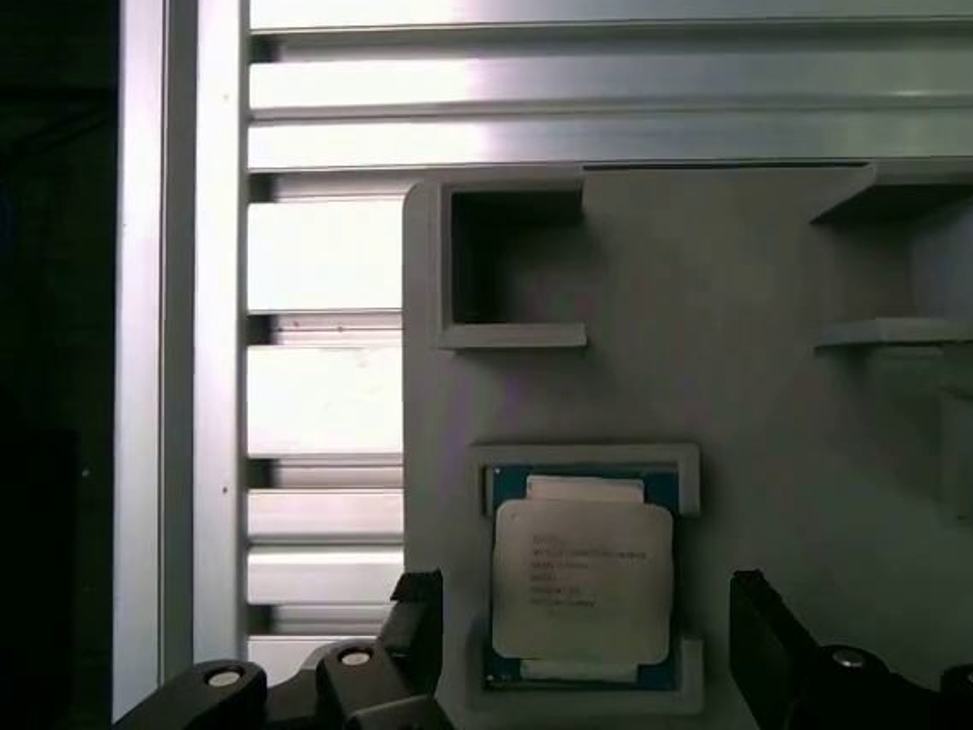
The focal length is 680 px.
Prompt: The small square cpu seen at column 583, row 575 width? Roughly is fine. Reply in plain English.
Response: The real width of the small square cpu seen at column 583, row 575 is roughly 4cm.

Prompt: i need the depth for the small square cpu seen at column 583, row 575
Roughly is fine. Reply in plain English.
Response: Relative to the camera, the small square cpu seen at column 583, row 575 sits at a depth of 16cm.

